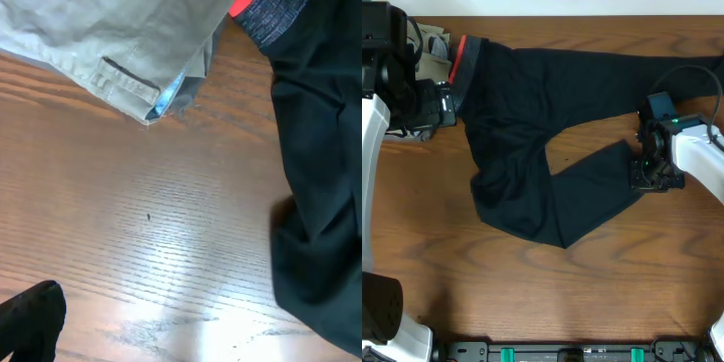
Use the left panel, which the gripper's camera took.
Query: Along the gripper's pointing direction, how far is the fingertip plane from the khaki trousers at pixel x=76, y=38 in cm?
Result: 18.1
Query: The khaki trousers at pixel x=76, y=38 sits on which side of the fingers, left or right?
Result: left
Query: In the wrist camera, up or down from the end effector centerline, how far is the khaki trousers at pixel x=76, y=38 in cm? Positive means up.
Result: 6.0
